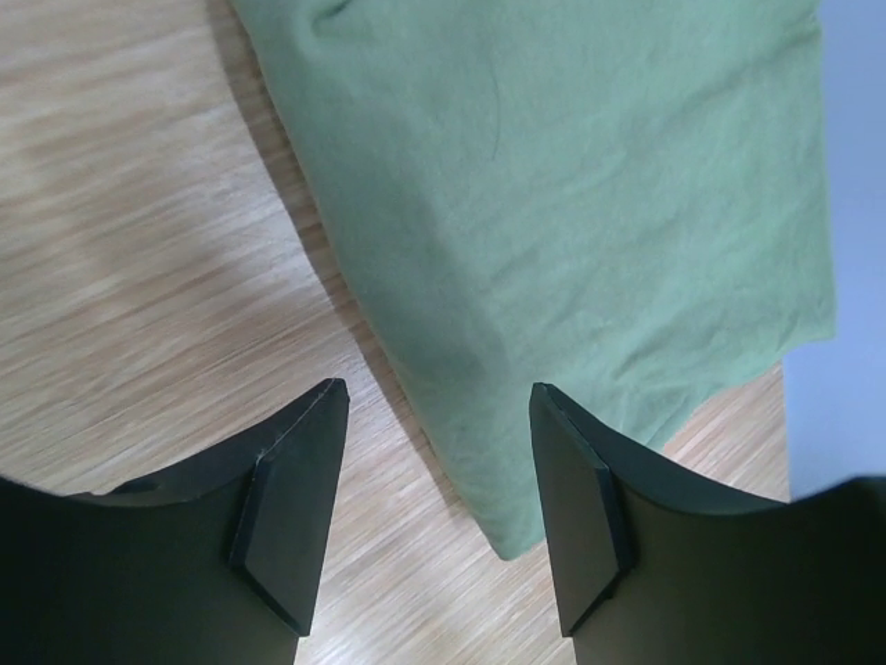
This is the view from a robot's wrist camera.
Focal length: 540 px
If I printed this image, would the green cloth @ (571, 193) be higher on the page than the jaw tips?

Yes

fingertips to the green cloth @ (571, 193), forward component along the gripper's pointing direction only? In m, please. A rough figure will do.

0.06 m

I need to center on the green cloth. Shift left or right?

Right

